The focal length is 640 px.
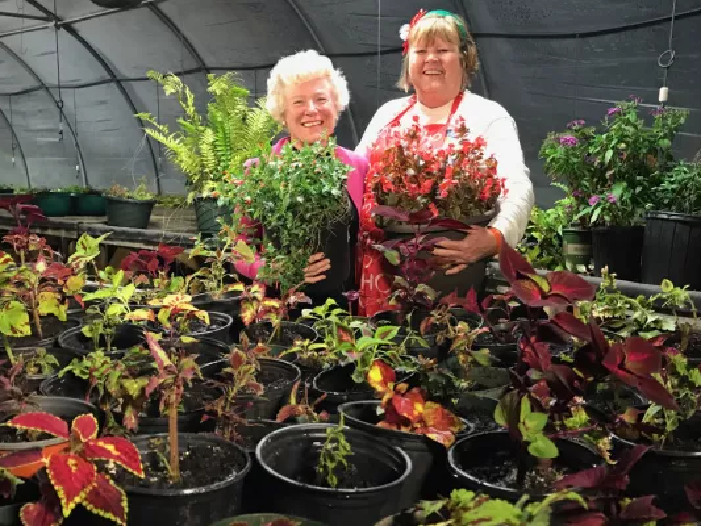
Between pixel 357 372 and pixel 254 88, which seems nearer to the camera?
pixel 357 372

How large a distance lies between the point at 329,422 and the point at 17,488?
1.73 feet

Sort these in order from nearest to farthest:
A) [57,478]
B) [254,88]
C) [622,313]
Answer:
[57,478], [622,313], [254,88]

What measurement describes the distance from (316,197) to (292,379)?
576 mm

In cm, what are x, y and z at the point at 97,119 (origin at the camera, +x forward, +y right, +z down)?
(870, -348, -198)

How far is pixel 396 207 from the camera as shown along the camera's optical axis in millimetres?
1776

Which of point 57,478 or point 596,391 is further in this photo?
point 596,391

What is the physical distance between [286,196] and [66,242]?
3624mm

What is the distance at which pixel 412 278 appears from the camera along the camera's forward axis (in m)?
1.55

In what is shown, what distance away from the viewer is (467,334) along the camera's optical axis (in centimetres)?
135

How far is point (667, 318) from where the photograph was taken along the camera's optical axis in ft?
5.68

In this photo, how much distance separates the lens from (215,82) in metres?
3.47

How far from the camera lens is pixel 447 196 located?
178cm

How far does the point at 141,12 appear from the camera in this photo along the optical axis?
631cm

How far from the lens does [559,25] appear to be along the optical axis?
13.1 ft

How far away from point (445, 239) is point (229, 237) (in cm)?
78

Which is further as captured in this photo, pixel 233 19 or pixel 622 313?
pixel 233 19

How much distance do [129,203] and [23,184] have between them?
336 inches

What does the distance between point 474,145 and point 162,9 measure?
521 centimetres

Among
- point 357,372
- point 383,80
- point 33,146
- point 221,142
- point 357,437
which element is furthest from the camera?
point 33,146

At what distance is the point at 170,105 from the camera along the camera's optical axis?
7.56 meters

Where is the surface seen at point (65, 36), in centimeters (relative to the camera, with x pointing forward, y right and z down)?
(758, -343, -272)

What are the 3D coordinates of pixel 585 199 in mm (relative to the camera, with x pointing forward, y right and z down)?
(3167, 1167, -316)
